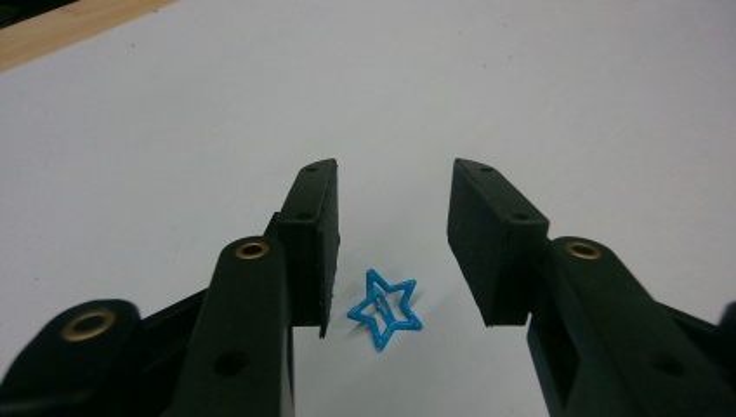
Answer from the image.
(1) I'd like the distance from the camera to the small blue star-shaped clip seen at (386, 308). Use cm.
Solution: The depth is 15.8 cm.
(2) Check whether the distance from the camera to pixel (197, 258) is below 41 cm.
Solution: Yes.
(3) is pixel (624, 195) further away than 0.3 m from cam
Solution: No.
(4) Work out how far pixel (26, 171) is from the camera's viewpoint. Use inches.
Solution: It's about 8.1 in away.
